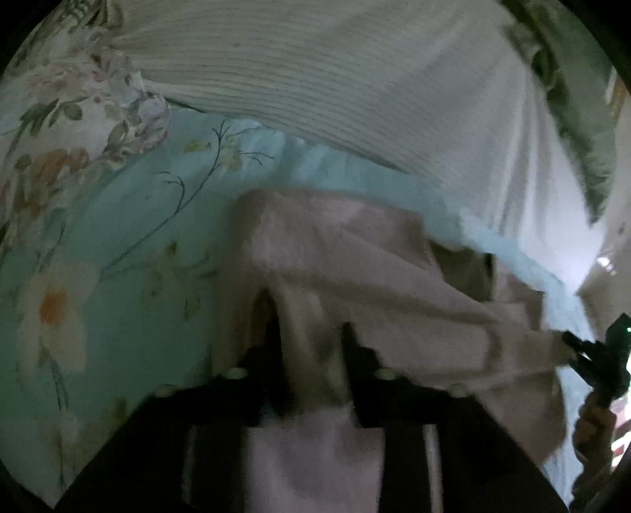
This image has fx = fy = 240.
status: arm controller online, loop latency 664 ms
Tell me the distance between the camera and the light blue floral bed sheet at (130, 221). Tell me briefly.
It's 152 millimetres away.

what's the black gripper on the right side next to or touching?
the edge of the pinkish-beige cloth

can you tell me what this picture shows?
a gripper is reaching over a crumpled pinkish-beige piece of clothing or cloth on a light blue floral sheet, with another gripper holding it at the right.

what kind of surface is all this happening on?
a bed with floral bedding

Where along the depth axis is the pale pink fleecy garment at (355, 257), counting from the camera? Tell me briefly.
About 169 millimetres.

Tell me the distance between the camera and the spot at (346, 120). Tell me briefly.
It's 257 millimetres away.

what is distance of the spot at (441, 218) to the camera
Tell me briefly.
Estimated at 286 millimetres.

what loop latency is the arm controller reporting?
664 ms

